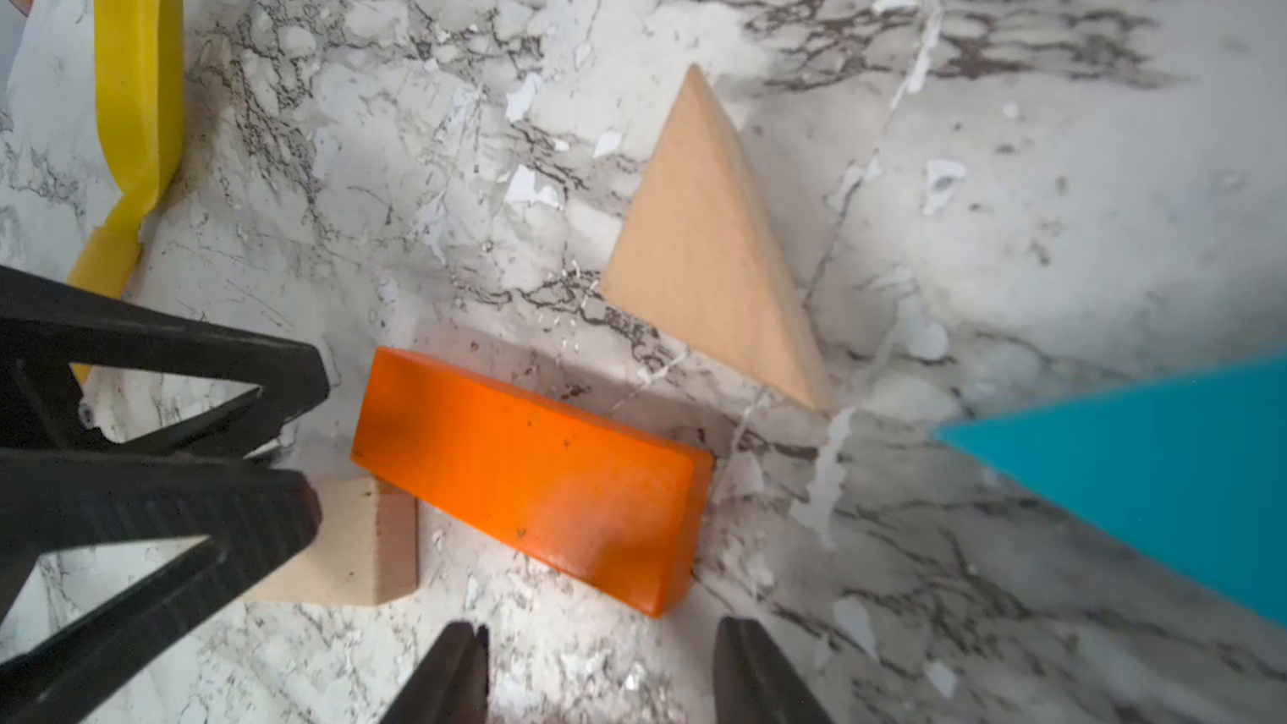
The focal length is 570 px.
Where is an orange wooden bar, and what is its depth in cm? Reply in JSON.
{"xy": [584, 491], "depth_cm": 10.7}
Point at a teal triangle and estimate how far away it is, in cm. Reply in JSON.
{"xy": [1233, 470], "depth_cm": 5.9}
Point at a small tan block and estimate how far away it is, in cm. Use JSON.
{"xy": [358, 565], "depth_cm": 13.3}
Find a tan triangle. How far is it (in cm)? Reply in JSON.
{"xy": [696, 272], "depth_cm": 8.9}
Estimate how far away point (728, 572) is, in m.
0.107
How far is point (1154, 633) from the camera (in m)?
0.079
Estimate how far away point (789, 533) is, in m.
0.103
